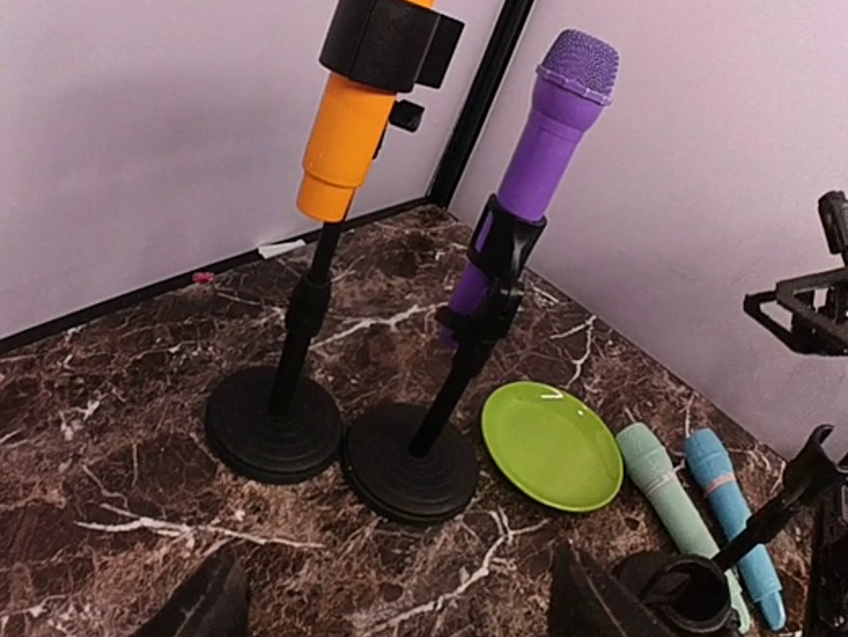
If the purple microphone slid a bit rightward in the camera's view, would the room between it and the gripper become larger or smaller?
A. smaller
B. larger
B. larger
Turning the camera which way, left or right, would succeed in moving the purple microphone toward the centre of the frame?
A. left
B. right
B. right
